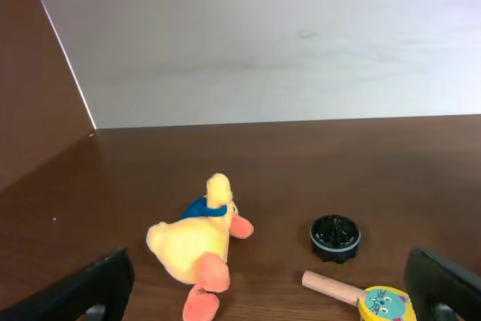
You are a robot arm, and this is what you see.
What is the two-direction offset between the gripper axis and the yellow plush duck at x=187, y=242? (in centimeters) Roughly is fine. left 8cm, down 11cm
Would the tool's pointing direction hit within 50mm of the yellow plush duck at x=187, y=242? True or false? false
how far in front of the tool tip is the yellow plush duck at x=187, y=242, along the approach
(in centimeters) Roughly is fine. ~14cm
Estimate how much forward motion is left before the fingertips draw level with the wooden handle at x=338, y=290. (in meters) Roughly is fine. ~0.11m
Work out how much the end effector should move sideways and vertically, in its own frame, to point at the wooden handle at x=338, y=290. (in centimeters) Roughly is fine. right 6cm, down 15cm
